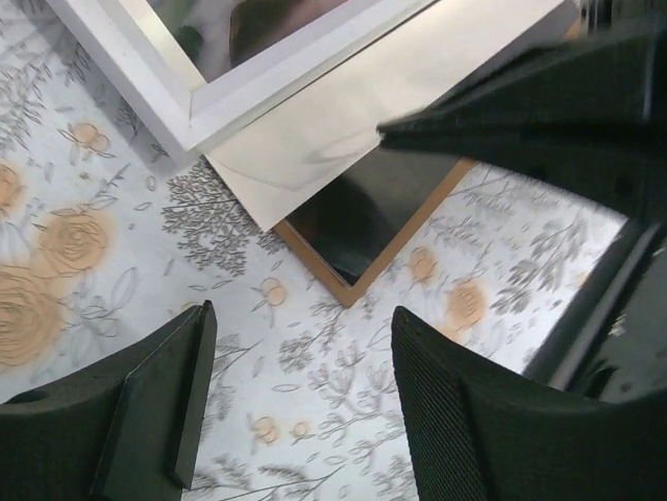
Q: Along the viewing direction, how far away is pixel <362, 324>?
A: 25.1 centimeters
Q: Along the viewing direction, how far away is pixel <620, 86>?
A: 12.0 centimeters
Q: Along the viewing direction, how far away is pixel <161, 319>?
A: 20.8 centimeters
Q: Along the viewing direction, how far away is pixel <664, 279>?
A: 36.1 centimeters
